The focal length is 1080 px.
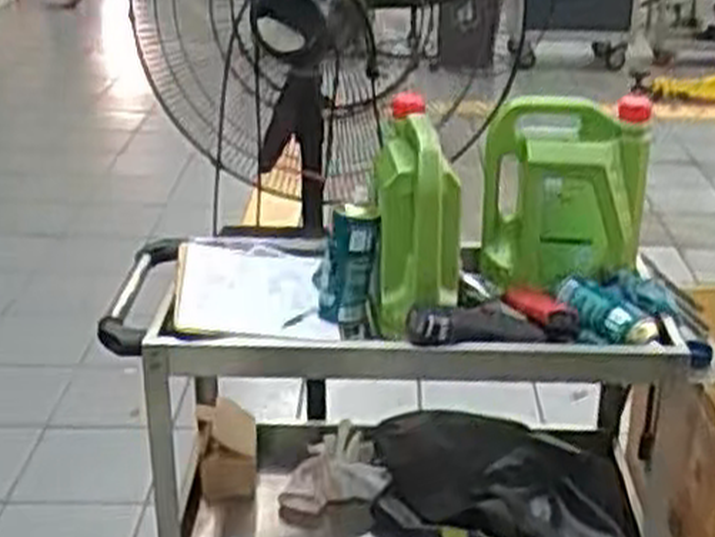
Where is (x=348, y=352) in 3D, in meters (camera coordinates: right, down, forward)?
(-0.011, 0.109, 1.418)

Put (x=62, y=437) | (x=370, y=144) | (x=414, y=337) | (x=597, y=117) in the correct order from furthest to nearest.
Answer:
1. (x=62, y=437)
2. (x=370, y=144)
3. (x=597, y=117)
4. (x=414, y=337)

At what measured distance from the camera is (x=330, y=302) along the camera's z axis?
4.799ft

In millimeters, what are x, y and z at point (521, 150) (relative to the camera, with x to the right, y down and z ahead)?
(235, -169, 1539)

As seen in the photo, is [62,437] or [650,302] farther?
[62,437]

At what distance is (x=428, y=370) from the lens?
140.4 centimetres

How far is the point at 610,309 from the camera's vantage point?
59.94 inches

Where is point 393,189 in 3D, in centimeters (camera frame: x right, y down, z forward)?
(4.6, -10.3, 140.2)

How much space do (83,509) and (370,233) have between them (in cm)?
128.2

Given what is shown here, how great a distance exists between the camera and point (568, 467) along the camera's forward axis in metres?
1.772

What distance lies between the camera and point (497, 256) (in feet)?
5.287

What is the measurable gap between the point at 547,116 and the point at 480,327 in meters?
0.339

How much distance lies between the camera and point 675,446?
168.3 cm

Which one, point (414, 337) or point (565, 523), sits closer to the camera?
point (414, 337)

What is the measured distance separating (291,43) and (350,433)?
0.640 metres

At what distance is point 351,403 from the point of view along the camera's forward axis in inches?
75.00

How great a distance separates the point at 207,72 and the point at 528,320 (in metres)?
0.637

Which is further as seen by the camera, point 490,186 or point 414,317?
point 490,186

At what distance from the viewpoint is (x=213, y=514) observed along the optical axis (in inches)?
64.02

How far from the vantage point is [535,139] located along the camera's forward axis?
1532 mm

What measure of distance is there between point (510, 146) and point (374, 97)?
0.419 m

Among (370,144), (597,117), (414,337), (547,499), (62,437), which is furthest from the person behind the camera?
(62,437)

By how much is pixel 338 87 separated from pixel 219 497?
69.3 cm
